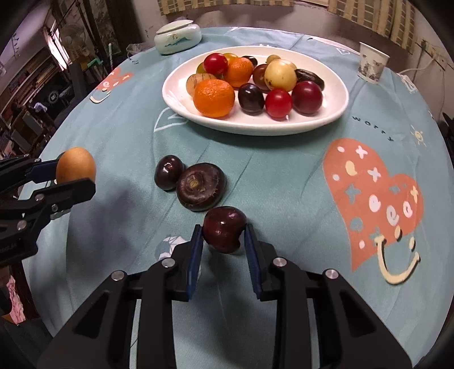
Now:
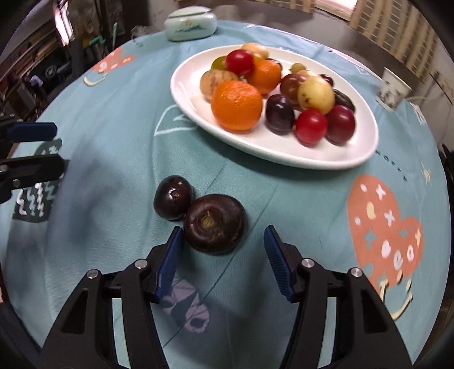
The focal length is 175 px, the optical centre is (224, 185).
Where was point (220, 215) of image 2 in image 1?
[201, 176]
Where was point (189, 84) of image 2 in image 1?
[178, 89]
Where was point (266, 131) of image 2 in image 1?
[242, 114]
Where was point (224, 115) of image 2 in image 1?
[203, 107]
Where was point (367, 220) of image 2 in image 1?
[347, 176]
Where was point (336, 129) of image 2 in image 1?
[303, 101]
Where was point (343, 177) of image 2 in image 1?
[317, 141]
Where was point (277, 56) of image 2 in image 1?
[254, 52]
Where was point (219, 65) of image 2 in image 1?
[201, 69]
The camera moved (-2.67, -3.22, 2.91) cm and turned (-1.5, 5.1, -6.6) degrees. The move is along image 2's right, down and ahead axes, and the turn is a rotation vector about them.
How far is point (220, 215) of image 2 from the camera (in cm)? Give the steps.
Same point in image 1: (201, 176)
Lens distortion: small
Without the rotation = (201, 176) rotated by (1.5, -5.1, 6.6) degrees = (186, 168)
Disparity in y = 168 - 215 = -47 px
Pixels from centre = 168 - 185 = -17 px
Depth = (focal length · move down - pixels from centre · move ahead) / disparity = (175 · (-3.22) - (-17) · 2.91) / (-47) = (-563.5 - (-49.47)) / (-47) = -514.03 / (-47) = 10.9 cm
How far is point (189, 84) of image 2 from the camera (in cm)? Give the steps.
Same point in image 1: (178, 89)
Lens distortion: too large to triangulate
Estimated depth ≈ 17.7 cm
